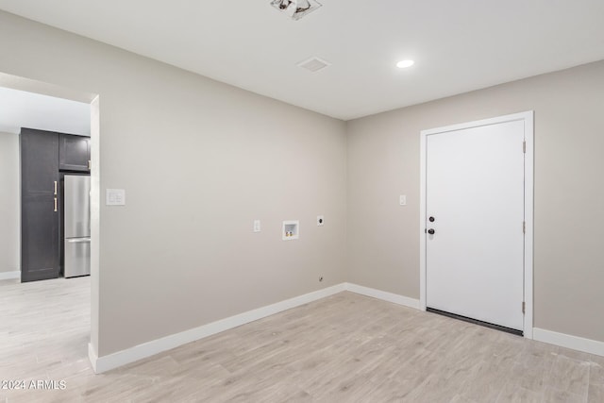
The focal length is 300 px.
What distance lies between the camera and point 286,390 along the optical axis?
6.88ft

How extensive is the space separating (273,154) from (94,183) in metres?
1.79

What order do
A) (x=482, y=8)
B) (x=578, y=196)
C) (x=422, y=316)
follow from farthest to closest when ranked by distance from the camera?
(x=422, y=316)
(x=578, y=196)
(x=482, y=8)

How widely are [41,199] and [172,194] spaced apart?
13.2 feet

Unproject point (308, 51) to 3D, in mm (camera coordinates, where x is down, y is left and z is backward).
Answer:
(-1205, -49, -2412)

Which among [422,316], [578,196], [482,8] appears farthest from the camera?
[422,316]

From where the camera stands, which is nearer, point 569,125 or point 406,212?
point 569,125

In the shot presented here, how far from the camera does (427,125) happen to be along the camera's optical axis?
11.8ft

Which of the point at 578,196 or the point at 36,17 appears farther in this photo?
the point at 578,196

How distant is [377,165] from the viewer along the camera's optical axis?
412 cm

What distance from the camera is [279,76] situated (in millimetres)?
2904

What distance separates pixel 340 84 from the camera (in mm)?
3088

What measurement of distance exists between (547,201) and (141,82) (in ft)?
12.4

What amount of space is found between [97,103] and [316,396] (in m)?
2.67

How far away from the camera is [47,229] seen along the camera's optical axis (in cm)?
515

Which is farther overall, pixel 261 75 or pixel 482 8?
pixel 261 75

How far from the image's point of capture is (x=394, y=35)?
7.14 ft

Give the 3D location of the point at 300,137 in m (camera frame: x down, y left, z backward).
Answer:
(-0.83, 0.02, -3.87)

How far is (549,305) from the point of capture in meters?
2.79

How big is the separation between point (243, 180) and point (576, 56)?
3.13 metres

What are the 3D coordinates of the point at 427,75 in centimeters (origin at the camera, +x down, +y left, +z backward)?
(-120, -118, -285)

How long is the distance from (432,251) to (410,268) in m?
0.37

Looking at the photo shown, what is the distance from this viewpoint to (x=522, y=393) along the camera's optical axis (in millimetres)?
2068
